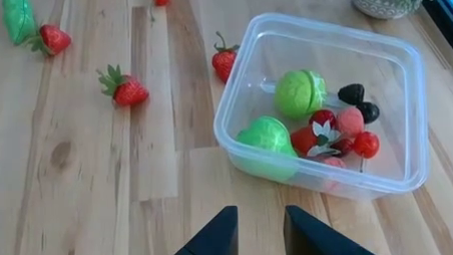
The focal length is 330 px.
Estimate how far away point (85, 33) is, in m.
0.380
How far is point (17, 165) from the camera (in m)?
0.295
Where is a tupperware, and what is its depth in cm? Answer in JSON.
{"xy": [290, 42], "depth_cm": 35.6}
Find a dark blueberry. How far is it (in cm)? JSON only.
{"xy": [352, 92], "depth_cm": 33.6}
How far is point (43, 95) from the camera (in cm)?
33.3
